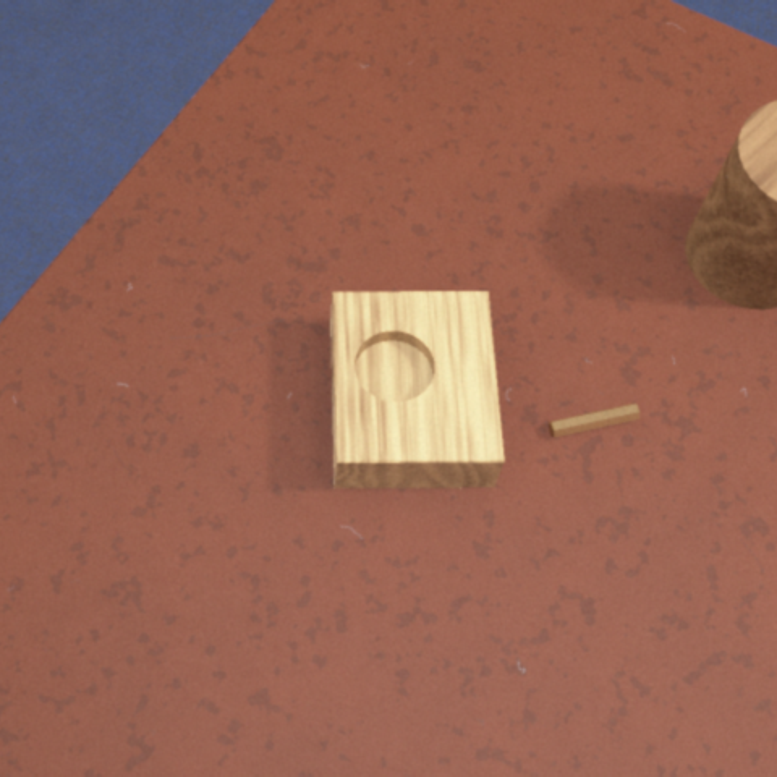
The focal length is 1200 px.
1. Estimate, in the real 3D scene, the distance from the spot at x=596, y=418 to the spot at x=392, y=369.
7.9 cm
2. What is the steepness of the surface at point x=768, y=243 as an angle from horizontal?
90 degrees
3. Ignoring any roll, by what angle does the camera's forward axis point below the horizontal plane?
63 degrees
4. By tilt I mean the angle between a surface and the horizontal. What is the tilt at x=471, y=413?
0 degrees
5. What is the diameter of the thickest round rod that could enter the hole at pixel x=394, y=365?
3.0 cm
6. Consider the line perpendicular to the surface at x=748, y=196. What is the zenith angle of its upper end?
90 degrees
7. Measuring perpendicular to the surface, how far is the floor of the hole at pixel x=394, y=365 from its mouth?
0.8 cm
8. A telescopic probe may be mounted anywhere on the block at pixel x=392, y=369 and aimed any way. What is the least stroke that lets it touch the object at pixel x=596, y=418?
2.2 cm
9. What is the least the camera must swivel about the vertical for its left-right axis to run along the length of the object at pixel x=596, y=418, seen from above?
15 degrees
